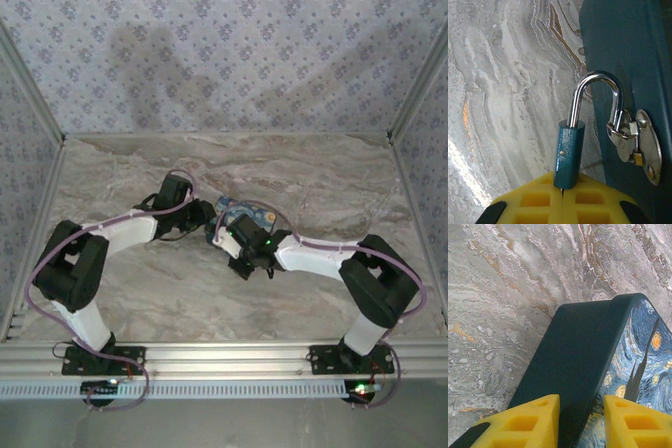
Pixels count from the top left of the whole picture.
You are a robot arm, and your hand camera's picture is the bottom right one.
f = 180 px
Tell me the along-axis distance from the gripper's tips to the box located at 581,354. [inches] 0.9 inches
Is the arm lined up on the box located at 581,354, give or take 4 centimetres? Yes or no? yes
